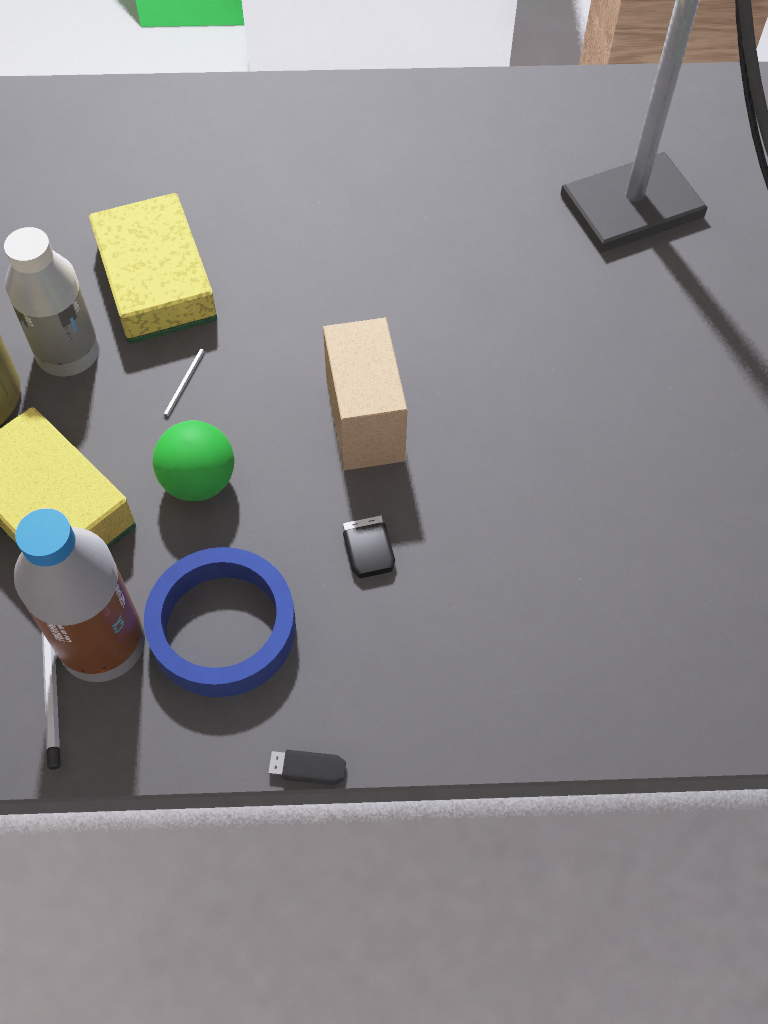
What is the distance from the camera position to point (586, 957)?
1.440 metres

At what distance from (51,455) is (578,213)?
0.469 meters

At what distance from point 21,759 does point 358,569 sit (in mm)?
251

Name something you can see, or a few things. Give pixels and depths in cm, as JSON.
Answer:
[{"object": "box", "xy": [365, 393], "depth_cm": 79.0}, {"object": "plug", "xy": [368, 547], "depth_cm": 79.7}]

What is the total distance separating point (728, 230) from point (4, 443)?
1.972 ft

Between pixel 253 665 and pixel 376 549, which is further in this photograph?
pixel 376 549

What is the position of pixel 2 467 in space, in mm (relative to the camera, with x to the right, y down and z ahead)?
(-263, -31, 792)

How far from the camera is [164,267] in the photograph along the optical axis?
2.908 feet

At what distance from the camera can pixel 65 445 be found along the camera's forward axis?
0.801 meters

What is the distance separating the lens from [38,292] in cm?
80.0

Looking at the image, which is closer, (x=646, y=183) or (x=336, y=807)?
(x=646, y=183)

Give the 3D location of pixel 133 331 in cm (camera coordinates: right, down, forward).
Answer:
(-19.2, -13.8, 88.1)

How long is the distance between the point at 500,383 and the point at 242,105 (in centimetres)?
37.0

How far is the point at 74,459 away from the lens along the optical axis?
795mm

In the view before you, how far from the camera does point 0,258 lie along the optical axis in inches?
36.81

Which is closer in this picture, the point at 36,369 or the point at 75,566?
the point at 75,566

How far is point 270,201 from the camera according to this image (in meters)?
0.967

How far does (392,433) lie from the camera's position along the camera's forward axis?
2.646ft
